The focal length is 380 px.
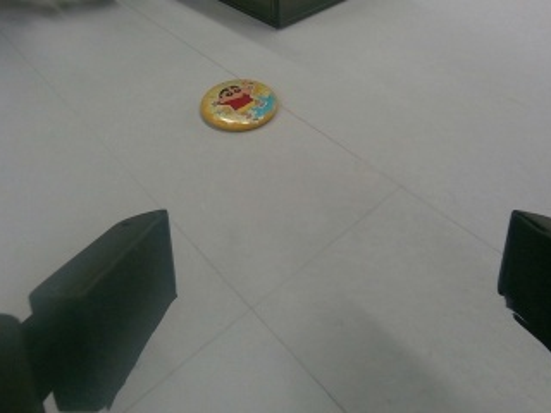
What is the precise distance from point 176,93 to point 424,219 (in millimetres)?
163

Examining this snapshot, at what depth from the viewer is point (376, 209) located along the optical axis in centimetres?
17.1

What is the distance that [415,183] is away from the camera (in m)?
0.180

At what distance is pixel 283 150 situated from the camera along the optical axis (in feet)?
0.650

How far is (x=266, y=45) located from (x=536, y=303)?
0.241 m

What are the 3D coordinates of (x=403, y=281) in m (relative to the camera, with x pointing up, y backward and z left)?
(-0.030, -0.147, -0.052)

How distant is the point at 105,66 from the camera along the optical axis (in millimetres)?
256

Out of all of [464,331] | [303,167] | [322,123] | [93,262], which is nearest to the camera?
[93,262]

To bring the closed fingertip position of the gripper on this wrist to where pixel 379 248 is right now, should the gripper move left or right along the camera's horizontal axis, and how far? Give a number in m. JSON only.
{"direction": "right", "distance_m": 0.028}

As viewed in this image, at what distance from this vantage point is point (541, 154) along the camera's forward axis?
19.0 centimetres

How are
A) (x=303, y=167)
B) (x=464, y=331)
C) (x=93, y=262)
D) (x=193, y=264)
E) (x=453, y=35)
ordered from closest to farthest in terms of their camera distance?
(x=93, y=262)
(x=464, y=331)
(x=193, y=264)
(x=303, y=167)
(x=453, y=35)

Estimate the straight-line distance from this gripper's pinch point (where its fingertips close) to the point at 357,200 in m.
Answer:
0.068

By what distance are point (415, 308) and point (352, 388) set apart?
0.039 meters

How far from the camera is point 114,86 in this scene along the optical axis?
0.789 ft

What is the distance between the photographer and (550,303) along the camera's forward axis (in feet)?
0.251

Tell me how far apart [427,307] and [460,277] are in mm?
20

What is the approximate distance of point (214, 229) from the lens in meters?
0.167

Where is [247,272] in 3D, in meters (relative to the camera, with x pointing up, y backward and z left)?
(-0.027, -0.153, 0.011)

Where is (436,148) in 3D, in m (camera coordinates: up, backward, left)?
(0.031, -0.195, -0.087)

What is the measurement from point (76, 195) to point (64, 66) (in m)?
0.123

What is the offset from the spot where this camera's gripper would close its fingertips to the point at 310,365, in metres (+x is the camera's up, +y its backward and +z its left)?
(-0.049, -0.017, 0.005)

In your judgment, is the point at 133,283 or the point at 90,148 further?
the point at 90,148

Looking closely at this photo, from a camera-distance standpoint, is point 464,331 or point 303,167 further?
point 303,167

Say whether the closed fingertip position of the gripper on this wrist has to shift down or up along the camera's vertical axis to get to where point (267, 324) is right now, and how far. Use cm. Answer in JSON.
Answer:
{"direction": "down", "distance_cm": 3.7}

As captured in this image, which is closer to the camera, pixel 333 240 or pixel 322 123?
pixel 333 240

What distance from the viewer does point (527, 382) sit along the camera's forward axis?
121mm
